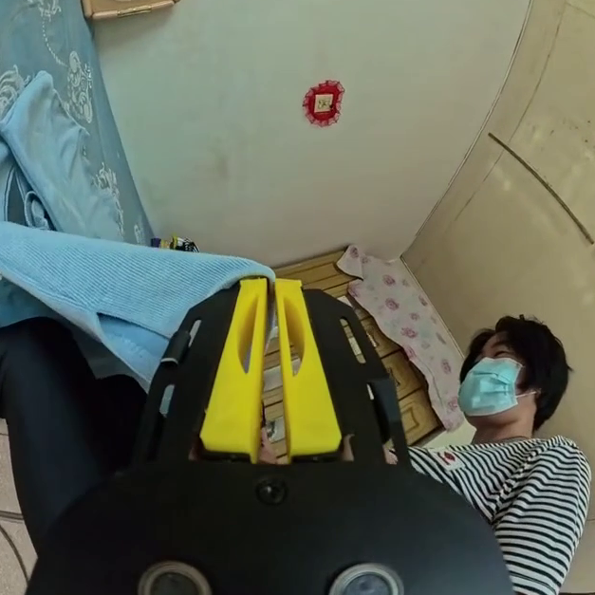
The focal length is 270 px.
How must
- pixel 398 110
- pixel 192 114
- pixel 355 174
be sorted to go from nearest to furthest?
1. pixel 192 114
2. pixel 398 110
3. pixel 355 174

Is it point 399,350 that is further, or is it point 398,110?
point 399,350

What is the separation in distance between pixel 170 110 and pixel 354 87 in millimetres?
1141

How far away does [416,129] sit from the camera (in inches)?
71.55

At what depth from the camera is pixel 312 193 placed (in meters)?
2.093

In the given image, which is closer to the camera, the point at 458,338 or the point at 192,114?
the point at 192,114

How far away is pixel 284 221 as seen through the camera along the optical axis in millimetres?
2277

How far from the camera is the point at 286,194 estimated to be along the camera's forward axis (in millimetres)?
1997

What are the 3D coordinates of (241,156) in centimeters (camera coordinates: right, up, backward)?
(-35.0, 92.1, -155.6)

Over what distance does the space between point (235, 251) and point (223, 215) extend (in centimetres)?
45.4

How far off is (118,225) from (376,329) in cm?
248.4

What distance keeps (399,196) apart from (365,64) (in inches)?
57.74

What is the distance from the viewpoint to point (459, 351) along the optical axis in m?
2.988

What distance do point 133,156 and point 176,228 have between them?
0.685 m

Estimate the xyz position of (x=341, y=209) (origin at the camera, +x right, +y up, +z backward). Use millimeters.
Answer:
(417, 818, -2390)

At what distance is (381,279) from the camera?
2984 millimetres

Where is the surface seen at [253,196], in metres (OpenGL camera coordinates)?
(-0.320, 0.759, -1.898)

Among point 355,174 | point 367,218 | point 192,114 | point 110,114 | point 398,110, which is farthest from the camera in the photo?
point 367,218

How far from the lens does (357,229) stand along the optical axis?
9.085ft

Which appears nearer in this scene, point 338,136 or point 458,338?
point 338,136

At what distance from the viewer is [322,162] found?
184.9cm

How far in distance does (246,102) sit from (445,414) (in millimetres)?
3069

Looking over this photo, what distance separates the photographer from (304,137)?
5.250 ft
